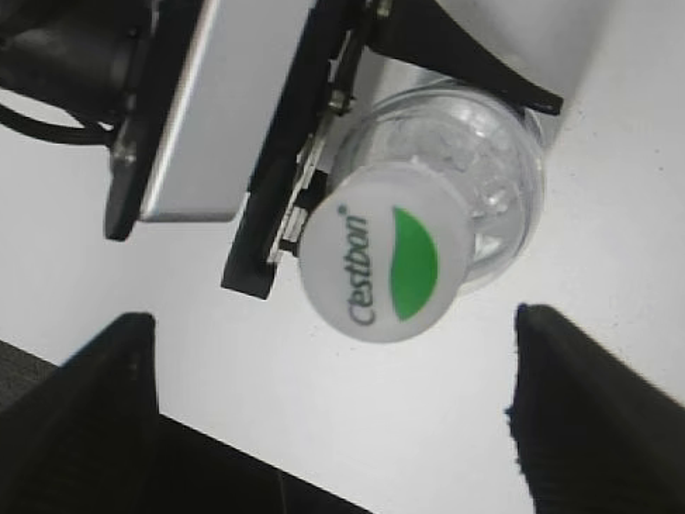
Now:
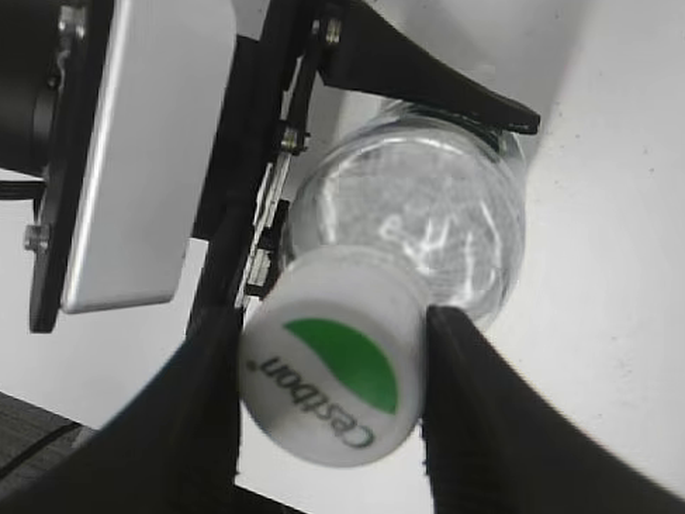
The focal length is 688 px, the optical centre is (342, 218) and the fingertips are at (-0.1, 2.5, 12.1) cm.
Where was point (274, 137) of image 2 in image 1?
[324, 97]
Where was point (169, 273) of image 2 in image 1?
[234, 194]
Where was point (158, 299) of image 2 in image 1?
[221, 216]
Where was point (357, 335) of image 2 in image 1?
[414, 221]
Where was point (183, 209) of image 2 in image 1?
[257, 133]
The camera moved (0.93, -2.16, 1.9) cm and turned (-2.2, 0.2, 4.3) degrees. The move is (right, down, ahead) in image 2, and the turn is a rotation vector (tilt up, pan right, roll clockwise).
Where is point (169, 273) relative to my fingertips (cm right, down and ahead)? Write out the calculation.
Same point in image 1: (234, 194)
Lens distortion: small
With the camera's turn undone = (234, 194) rotated by (2.2, -0.2, -4.3) degrees = (229, 176)
Shift in y = 176 − 273 = -97 px
Pixels from centre = 176 − 218 = -42 px
Depth = (focal length × move down − pixels from centre × move ahead) / shift = (688 × (-2.16) − (-42) × 1.9) / (-97) = (-1486.08 − (-79.8)) / (-97) = -1406.28 / (-97) = 14.5 cm
Right of the camera = (x − centre x) × depth / focal length = (169 − 342) × 14.5 / 688 = -3.6 cm
Down from the camera = (y − centre y) × depth / focal length = (273 − 218) × 14.5 / 688 = 1.2 cm
From the fingertips = (right, down, depth) − fingertips = (-3.6, 1.2, 14.5) − (-0.1, 2.5, 12.1) = (-3.5, -1.3, 2.4) cm
Would closing now pinch that exact spot? no
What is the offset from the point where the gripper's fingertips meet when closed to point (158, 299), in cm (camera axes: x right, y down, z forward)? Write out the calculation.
Same point in image 1: (221, 216)
Lens distortion: small
With the camera's turn undone = (221, 216) rotated by (2.2, -0.2, -4.3) degrees = (218, 199)
Shift in y = 199 − 299 = -100 px
Pixels from centre = 199 − 218 = -19 px
Depth = (focal length × move down − pixels from centre × move ahead) / shift = (688 × (-2.16) − (-19) × 1.9) / (-100) = (-1486.08 − (-36.1)) / (-100) = -1449.98 / (-100) = 14.5 cm
Right of the camera = (x − centre x) × depth / focal length = (158 − 342) × 14.5 / 688 = -3.9 cm
Down from the camera = (y − centre y) × depth / focal length = (299 − 218) × 14.5 / 688 = 1.7 cm
From the fingertips = (right, down, depth) − fingertips = (-3.9, 1.7, 14.5) − (-0.1, 2.5, 12.1) = (-3.8, -0.8, 2.4) cm
Would closing now pinch that exact spot? no
